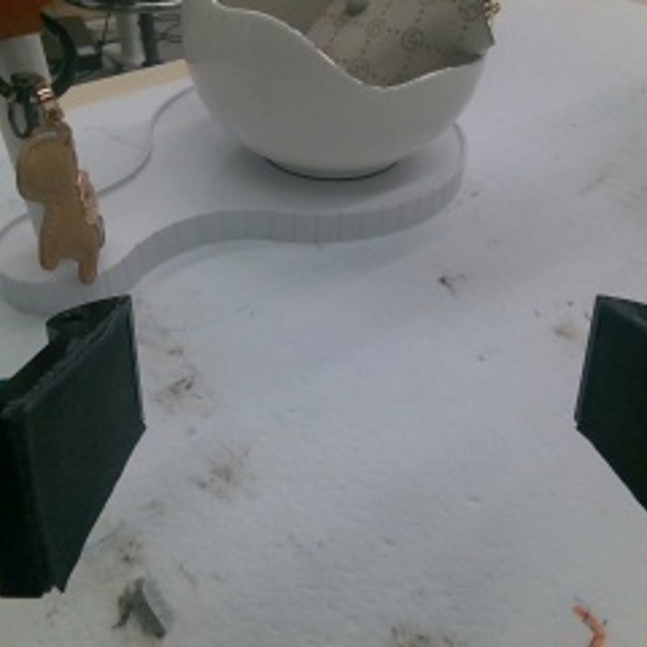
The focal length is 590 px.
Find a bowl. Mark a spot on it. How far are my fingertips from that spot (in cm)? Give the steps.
Where the fingertips would meet: pixel (357, 362), depth ≈ 11.4 cm
Bowl: pixel (330, 125), depth ≈ 23.5 cm
Ahead = object depth - fingertip depth = 23.5 - 11.4 = 12.1 cm
Right of the fingertips ≈ -0.1 cm
Down from the fingertips ≈ -8.7 cm
Distance = √(ahead² + right² + down²) = √(12.1² + (-0.1)² + (-8.7)²) = 14.9 cm
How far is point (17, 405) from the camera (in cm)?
6.7
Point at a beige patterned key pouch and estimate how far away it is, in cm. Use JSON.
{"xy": [389, 39], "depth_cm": 29.0}
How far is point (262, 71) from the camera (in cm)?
22.5
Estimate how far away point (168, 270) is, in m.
0.246
